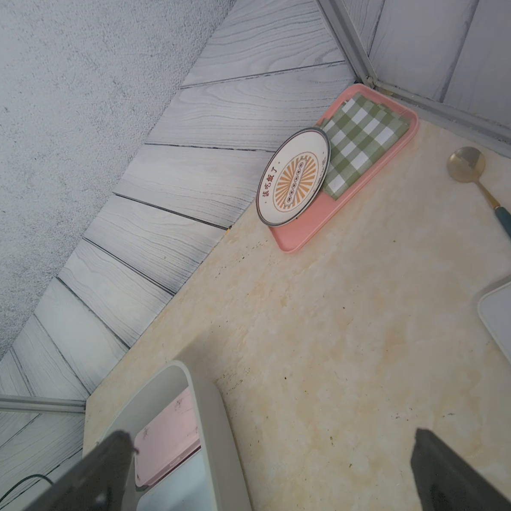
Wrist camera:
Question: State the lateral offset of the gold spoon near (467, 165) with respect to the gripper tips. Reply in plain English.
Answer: For the gold spoon near (467, 165): 25.2 cm right.

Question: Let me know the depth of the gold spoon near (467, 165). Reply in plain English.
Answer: The gold spoon near (467, 165) sits about 37.6 cm away.

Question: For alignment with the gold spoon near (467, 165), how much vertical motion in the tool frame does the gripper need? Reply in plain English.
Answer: Go 3.5 cm up.

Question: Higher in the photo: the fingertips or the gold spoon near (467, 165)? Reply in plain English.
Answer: In the photo, the gold spoon near (467, 165) appears higher than the fingertips.

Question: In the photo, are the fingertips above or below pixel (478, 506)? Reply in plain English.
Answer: In the photo, the fingertips are above pixel (478, 506).

